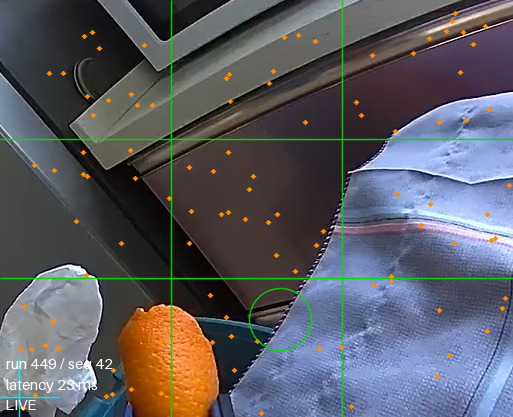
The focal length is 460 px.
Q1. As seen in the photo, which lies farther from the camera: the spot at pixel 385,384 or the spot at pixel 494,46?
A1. the spot at pixel 494,46

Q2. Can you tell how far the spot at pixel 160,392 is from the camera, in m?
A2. ~0.113 m

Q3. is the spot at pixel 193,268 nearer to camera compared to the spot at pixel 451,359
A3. no

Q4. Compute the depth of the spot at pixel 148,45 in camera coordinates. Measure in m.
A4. ~0.735 m

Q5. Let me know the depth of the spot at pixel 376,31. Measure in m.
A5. ~0.460 m

